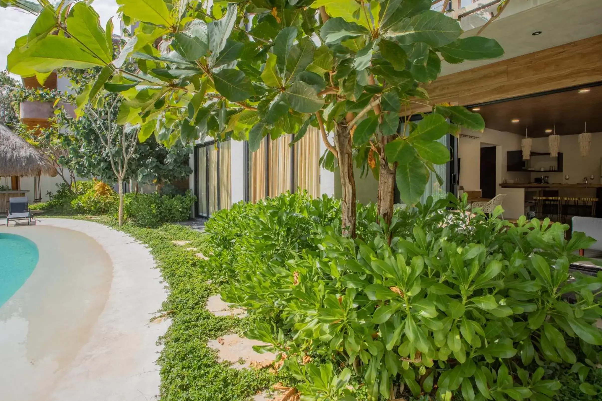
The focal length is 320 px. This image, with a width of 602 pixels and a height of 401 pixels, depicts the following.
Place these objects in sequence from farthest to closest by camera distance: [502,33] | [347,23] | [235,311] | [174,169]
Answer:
[174,169], [502,33], [235,311], [347,23]

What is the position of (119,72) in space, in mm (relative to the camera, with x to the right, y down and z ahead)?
(-548, -385, 929)

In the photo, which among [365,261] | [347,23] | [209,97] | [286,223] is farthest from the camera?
[286,223]

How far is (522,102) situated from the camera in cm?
692

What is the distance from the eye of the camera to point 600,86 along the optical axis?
4326 mm

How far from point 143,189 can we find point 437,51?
12551 millimetres

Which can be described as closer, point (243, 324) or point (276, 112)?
point (276, 112)

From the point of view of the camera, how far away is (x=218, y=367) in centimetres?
218

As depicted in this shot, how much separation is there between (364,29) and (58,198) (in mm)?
17883

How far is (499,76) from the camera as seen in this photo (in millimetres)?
4758

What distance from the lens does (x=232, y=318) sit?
9.81ft

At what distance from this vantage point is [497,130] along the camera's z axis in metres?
11.6

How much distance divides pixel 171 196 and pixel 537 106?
10.1 meters

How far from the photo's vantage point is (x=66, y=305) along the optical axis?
369 cm

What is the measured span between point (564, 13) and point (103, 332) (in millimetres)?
5582

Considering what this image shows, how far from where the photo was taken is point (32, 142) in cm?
1584

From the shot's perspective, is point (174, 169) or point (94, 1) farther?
point (174, 169)

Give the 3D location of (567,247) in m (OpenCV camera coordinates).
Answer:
(1.34, 0.24, 1.70)

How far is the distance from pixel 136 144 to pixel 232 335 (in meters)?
8.11

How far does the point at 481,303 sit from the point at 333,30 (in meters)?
1.13

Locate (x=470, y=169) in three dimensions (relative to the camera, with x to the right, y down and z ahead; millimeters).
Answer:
(5396, -987, 10550)

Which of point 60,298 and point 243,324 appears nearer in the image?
point 243,324

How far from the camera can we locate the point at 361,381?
1899 millimetres
